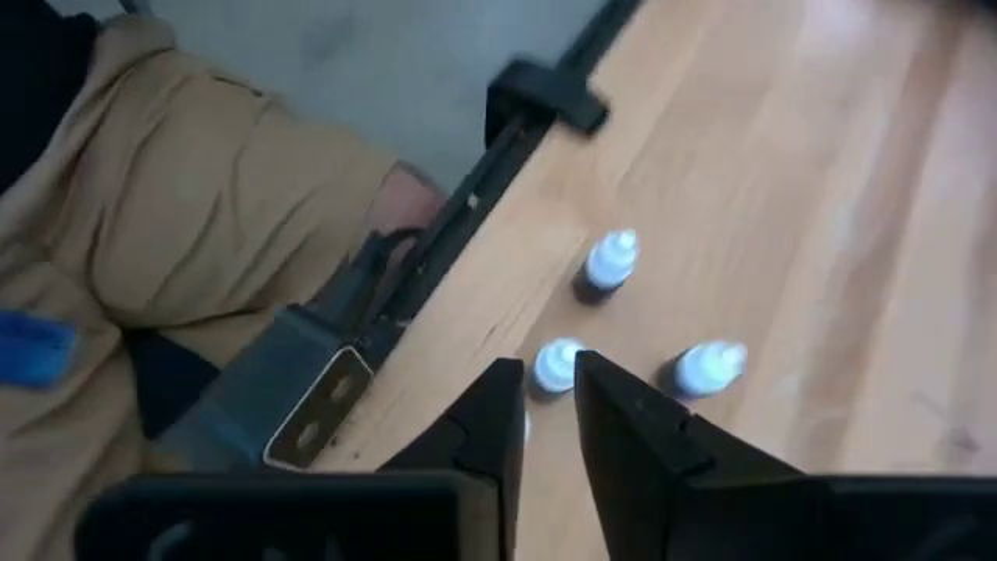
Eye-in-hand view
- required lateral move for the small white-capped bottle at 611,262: right
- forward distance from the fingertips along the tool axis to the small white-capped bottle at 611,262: 3.4 in
